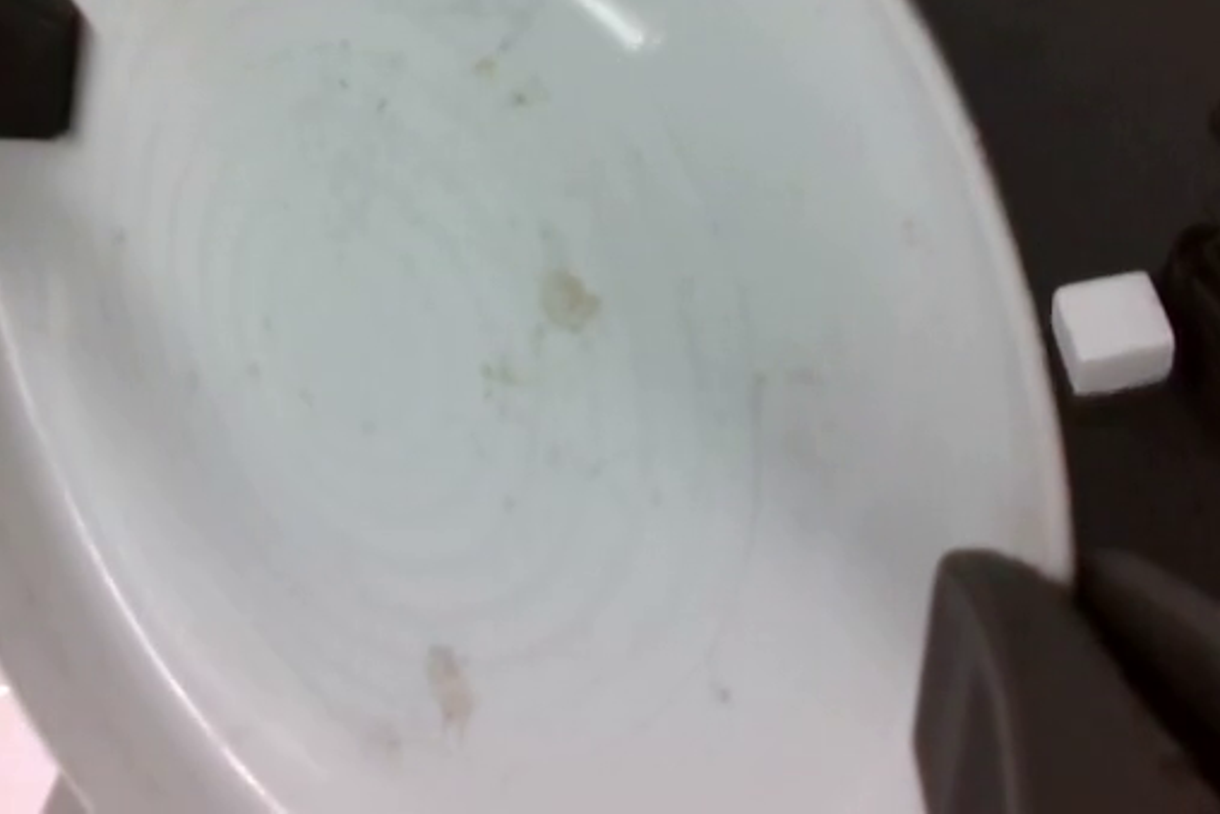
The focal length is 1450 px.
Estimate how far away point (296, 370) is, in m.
0.200
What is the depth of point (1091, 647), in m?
0.098
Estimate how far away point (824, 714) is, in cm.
14.8
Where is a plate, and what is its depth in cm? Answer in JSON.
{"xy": [483, 387], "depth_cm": 17.7}
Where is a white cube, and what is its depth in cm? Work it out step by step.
Location: (1113, 332)
Endpoints: (1103, 280), (1124, 389)
Apparent size = sqrt((1124 - 1103)**2 + (389 - 280)**2) = 111 px
Real size ~ 4.0 cm
Depth = focal length * real size / apparent size = 1450 * 4.0 / 111 = 52.3 cm
